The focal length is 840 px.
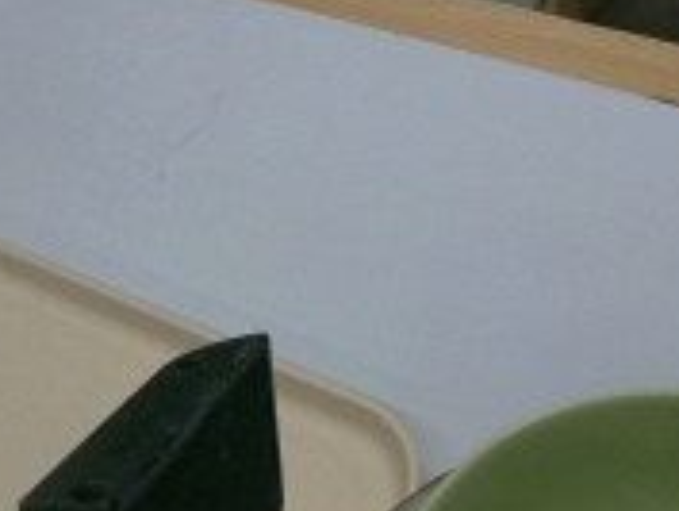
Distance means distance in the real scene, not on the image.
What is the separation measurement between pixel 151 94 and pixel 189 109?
0.027 m

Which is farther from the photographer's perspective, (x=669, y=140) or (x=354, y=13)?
(x=354, y=13)

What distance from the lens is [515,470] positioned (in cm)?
18.0

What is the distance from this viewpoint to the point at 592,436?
0.603 feet

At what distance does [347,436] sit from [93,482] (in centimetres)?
20.6

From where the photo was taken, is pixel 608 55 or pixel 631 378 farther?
pixel 608 55

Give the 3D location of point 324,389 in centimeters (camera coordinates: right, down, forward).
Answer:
(-0.4, 4.4, 27.6)

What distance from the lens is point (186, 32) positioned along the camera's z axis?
498 millimetres

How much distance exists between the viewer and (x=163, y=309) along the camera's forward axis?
0.316 metres

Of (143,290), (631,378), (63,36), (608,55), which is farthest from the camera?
(63,36)

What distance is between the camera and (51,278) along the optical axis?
34.0cm

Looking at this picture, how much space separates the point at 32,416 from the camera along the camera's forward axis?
0.297m

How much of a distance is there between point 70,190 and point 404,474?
21.8 centimetres

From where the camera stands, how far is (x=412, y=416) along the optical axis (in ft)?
0.899

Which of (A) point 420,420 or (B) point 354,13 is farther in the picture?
(B) point 354,13

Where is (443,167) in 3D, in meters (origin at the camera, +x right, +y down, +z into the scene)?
(0.047, -0.039, 0.375)

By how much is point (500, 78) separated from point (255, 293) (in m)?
0.181

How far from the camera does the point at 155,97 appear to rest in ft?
1.468

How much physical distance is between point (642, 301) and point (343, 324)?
0.365 ft

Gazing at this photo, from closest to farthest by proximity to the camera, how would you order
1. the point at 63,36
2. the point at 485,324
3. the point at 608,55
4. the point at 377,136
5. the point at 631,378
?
1. the point at 631,378
2. the point at 485,324
3. the point at 377,136
4. the point at 608,55
5. the point at 63,36

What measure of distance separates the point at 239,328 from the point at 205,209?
76 millimetres

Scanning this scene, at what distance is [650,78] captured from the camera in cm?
43.9

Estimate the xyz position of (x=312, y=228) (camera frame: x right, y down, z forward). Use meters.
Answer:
(-0.009, -0.011, 0.354)
